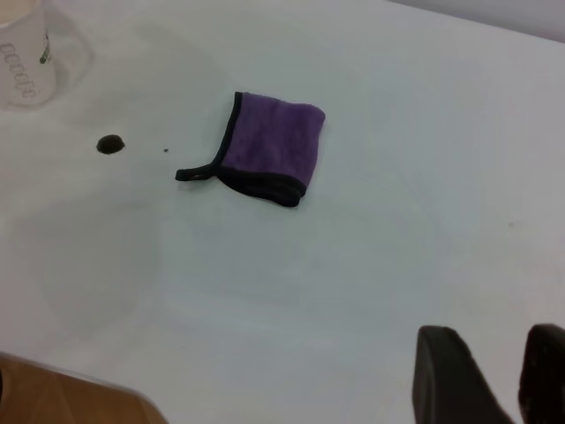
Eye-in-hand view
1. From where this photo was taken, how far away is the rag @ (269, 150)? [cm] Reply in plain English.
The range from the camera to the rag @ (269, 150) is 57.1 cm.
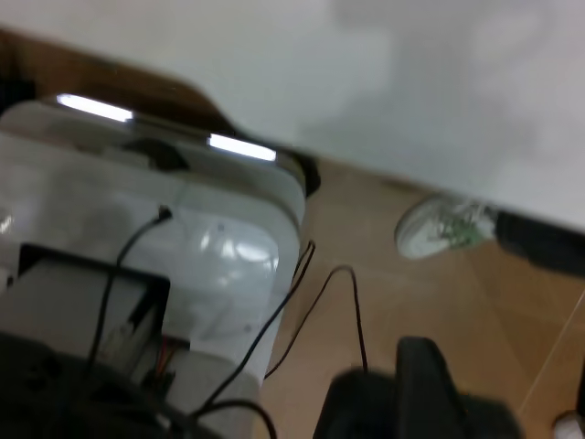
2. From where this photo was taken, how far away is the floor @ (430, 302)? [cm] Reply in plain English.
The range from the camera to the floor @ (430, 302) is 67.6 cm.
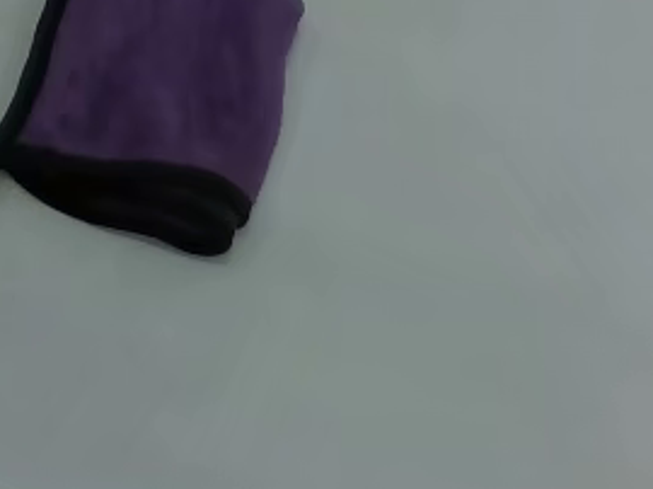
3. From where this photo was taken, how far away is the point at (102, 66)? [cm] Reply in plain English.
The range from the camera to the point at (102, 66) is 57.8 cm.
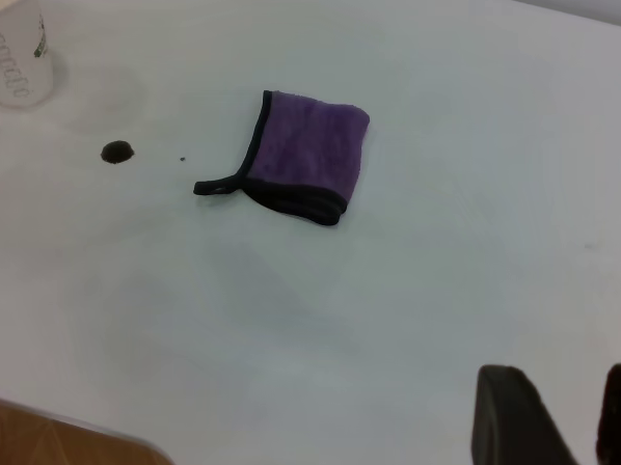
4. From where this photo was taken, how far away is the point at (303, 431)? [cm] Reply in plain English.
The range from the camera to the point at (303, 431) is 45.5 cm.
